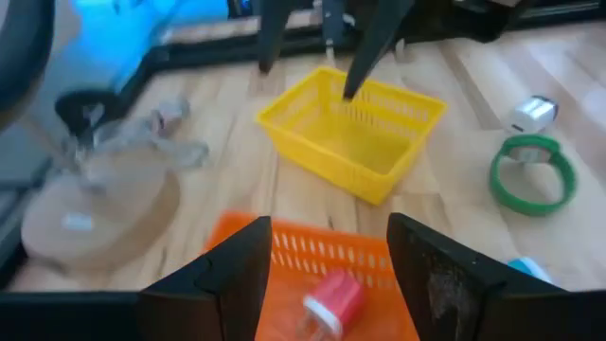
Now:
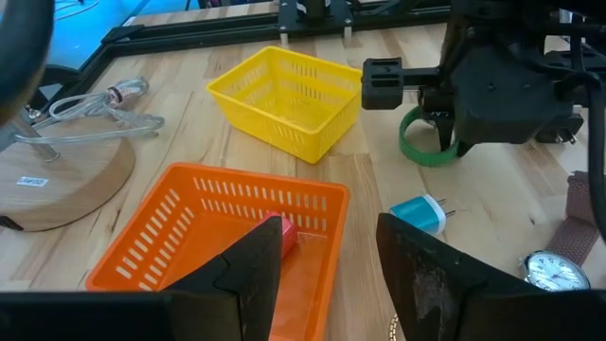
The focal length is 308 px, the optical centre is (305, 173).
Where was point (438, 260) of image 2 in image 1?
on the gripper
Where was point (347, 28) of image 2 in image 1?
[400, 41]
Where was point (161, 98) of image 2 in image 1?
[204, 121]
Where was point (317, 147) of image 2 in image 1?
[384, 189]
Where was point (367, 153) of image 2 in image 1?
[438, 193]
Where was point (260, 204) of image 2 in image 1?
[322, 259]
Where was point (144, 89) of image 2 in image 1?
[186, 111]
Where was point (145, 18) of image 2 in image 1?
[183, 32]
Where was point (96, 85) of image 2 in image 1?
[138, 106]
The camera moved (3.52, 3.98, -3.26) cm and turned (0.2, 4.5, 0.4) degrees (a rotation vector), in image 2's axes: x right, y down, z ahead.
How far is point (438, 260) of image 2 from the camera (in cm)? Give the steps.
Same point in image 1: it moves with the camera, so can't triangulate
Depth ≈ 7.0 cm
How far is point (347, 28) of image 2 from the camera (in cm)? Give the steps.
Same point in image 1: (400, 41)
Lens distortion: small
With the camera's turn undone = (400, 41) rotated by (-0.2, -4.5, -0.4) degrees = (373, 44)
Parallax in x = 373 - 347 = 26 px
Pixels from centre = 373 - 305 = 68 px
Depth = (focal length · move right - pixels from centre · move ahead) / parallax = (308 · 3.52 - 68 · (-3.26)) / 26 = (1084.16 - (-221.68)) / 26 = 1305.84 / 26 = 50.2 cm
